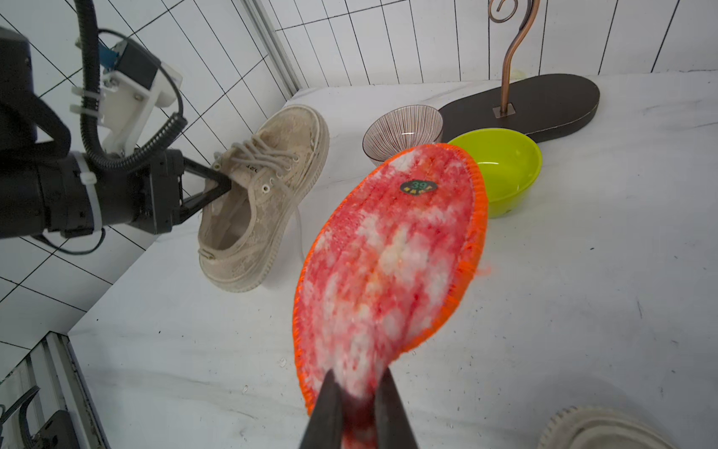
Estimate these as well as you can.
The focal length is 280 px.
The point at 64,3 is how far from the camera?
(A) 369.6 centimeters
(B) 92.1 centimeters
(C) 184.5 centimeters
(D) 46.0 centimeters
D
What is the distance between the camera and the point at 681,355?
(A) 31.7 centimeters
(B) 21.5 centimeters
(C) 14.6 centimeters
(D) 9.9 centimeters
B
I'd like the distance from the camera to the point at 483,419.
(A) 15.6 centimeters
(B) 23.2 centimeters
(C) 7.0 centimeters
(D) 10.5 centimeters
B
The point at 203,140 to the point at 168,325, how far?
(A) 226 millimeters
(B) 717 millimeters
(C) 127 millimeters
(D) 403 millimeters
D
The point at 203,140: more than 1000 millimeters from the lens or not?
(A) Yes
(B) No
B
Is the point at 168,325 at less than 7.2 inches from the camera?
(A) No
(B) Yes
A
